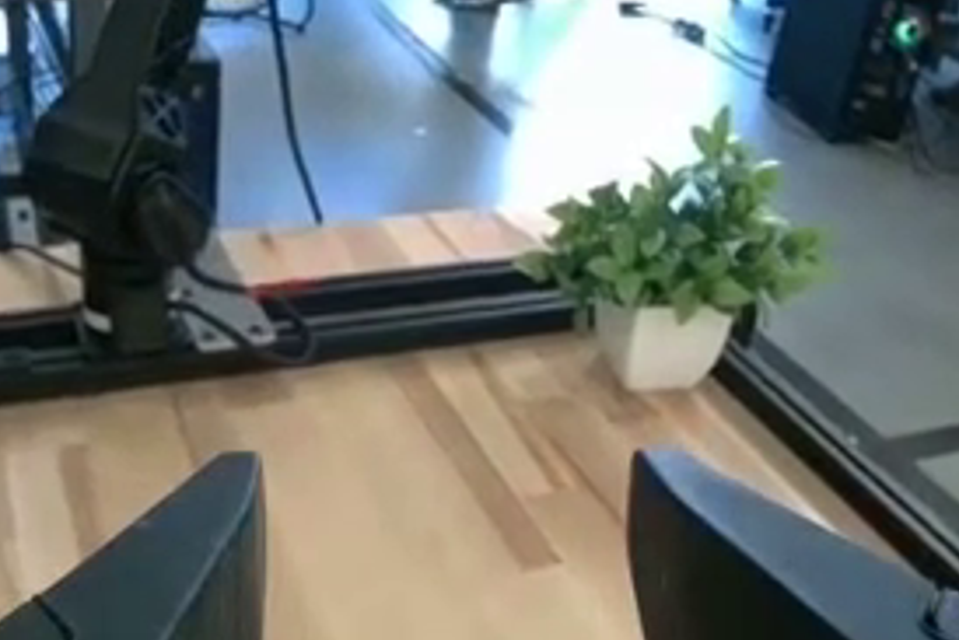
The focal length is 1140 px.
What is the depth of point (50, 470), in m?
0.617
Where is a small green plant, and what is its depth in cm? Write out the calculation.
Position in the image: (677, 243)
Endpoints: (579, 303), (772, 195)
Apparent size = √((772 - 579)² + (303 - 195)²) = 221 px
Physical size ≈ 12.9 cm
Depth = focal length · physical size / apparent size = 1140 · 12.9 / 221 = 66.5 cm
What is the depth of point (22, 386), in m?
0.662
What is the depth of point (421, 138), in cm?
322.4
